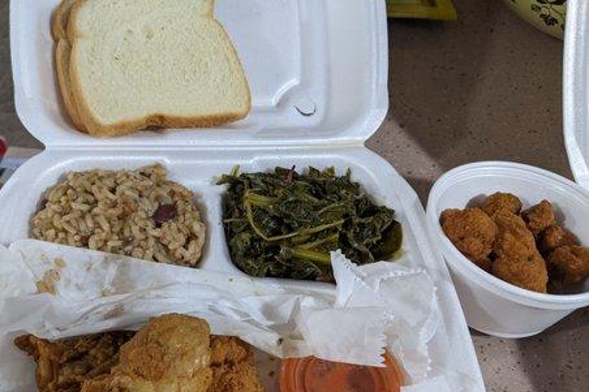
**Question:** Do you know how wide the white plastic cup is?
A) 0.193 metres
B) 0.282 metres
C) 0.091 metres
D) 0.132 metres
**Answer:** C)

